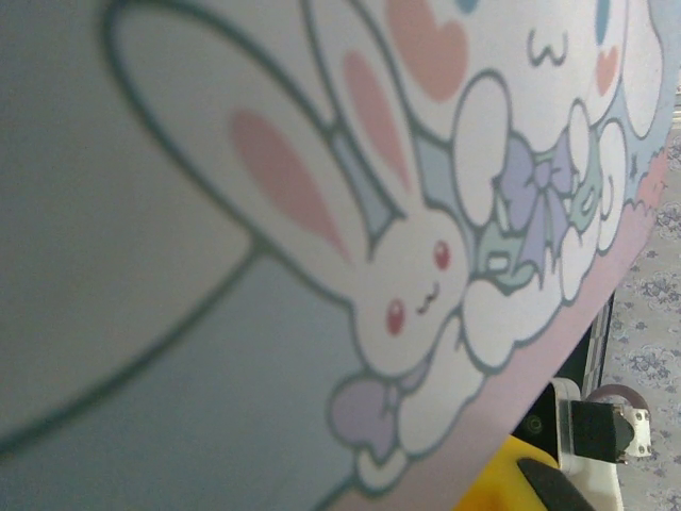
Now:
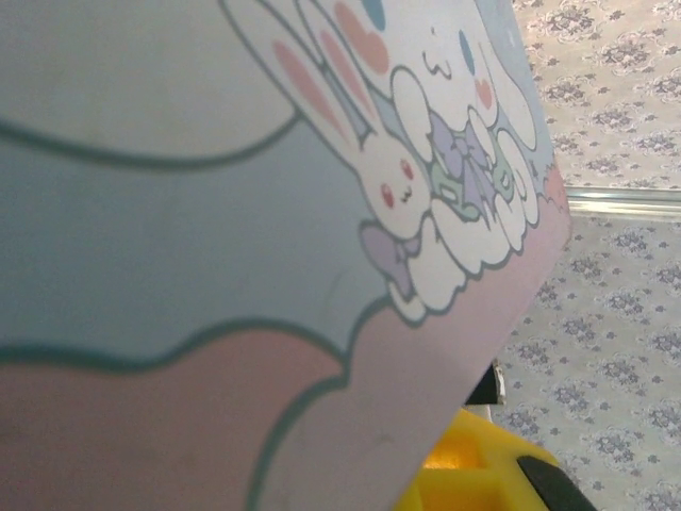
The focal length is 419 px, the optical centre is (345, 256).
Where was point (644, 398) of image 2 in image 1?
out of view
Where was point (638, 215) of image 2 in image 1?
out of view
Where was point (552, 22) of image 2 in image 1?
out of view
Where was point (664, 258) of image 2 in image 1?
out of view
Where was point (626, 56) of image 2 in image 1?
out of view
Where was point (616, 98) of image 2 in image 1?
out of view
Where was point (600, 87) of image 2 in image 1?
out of view
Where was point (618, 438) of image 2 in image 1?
out of view
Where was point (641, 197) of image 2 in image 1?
out of view
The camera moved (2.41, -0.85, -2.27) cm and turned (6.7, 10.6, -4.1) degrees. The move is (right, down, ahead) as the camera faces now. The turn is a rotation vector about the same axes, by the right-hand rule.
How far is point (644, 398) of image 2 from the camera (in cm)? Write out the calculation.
Match in image 1: out of view, so can't triangulate
Depth ≈ 63.3 cm
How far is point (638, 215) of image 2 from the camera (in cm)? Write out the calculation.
Match in image 1: out of view, so can't triangulate
Depth ≈ 74.6 cm
